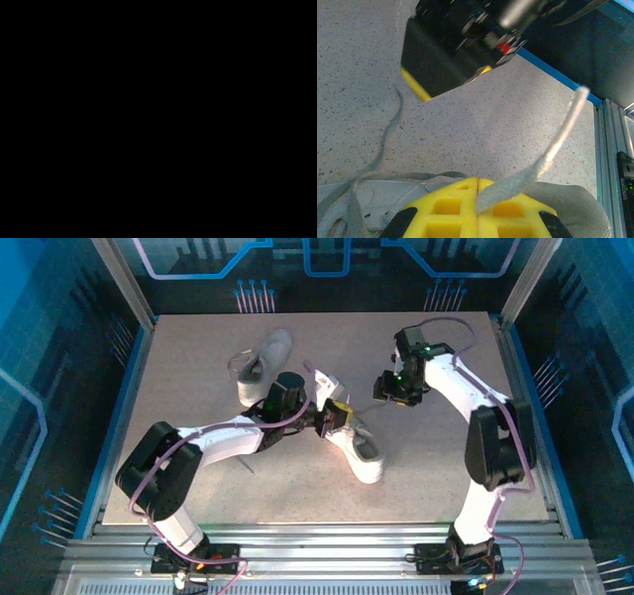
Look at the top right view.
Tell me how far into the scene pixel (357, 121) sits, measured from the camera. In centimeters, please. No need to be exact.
About 24 cm.
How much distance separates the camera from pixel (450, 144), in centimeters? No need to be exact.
About 28 cm.
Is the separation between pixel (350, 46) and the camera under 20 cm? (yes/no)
No.
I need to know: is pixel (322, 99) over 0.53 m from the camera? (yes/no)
No.
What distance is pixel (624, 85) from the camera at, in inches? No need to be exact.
About 21 in.
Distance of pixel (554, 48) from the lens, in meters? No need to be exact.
About 0.56 m.
